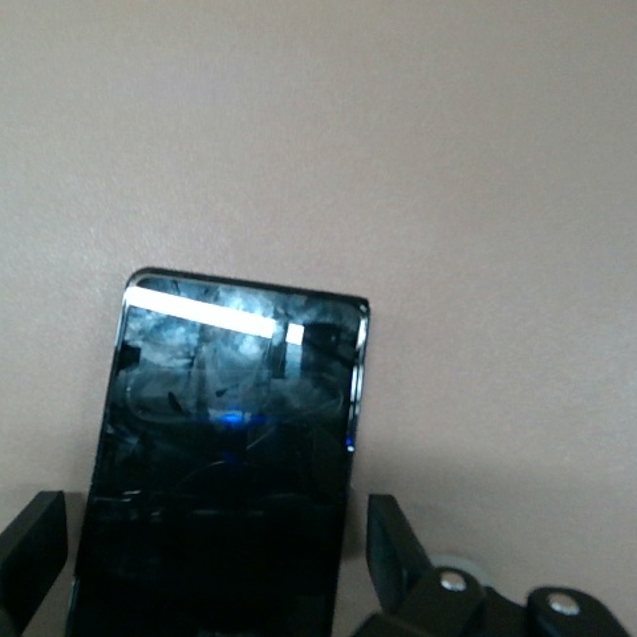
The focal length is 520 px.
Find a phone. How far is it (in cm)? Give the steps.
Pixel: (212, 534)
Edge pixels: (97, 450), (348, 483)
Size in pixels = √((348 − 97)² + (483 − 450)²) = 253 px
True size ≈ 7.3 cm
Depth = focal length × true size / size in pixels = 520 × 7.3 / 253 = 15.0 cm
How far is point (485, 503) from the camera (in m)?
0.156
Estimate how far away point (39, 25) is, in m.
0.170
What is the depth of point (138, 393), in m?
0.150
